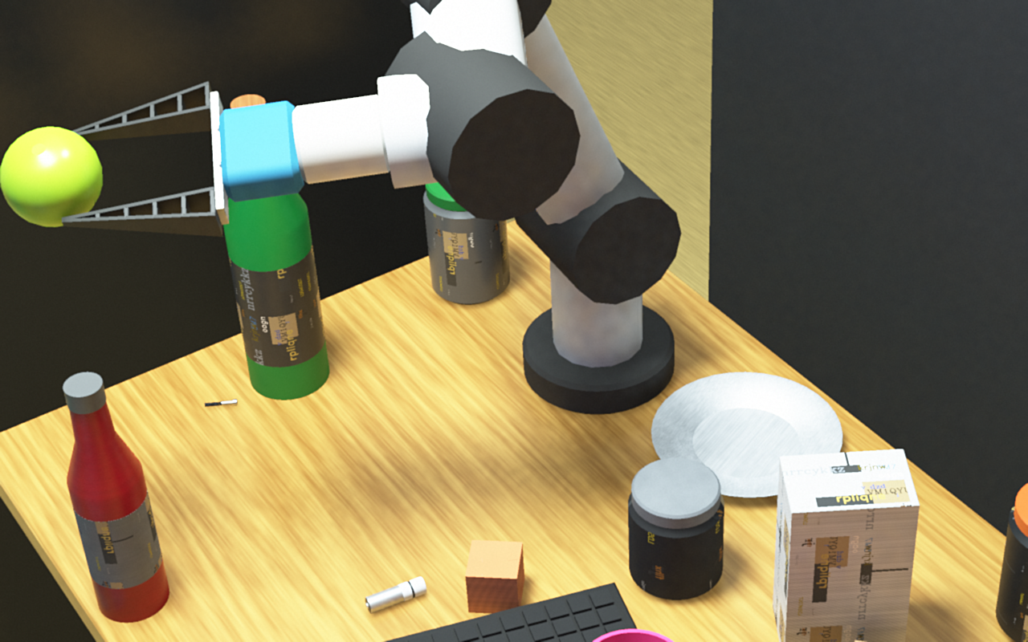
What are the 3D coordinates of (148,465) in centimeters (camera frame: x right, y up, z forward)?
(-33.1, -13.1, 175.6)

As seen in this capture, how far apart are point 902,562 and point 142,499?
59.6cm

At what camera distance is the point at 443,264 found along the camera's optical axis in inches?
74.59

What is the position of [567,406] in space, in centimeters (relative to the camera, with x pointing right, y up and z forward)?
(4.9, -7.8, 178.0)

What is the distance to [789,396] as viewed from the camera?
5.806 feet

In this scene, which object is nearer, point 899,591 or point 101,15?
point 899,591

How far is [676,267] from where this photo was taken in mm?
3551

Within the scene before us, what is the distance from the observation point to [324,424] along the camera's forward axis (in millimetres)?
1789

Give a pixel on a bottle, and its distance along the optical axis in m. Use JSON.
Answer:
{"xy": [112, 509], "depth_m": 1.526}

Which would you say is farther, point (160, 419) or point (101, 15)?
point (101, 15)

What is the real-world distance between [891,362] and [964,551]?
0.428 m

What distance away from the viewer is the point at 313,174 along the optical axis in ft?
4.724

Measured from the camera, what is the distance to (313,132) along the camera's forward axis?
4.683 feet

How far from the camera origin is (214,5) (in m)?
1.992

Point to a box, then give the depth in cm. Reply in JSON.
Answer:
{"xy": [844, 546], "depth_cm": 145.4}

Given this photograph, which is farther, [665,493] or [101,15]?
[101,15]

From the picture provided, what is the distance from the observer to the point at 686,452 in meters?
1.723

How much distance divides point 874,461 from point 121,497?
1.916ft

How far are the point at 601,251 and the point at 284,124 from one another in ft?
1.135
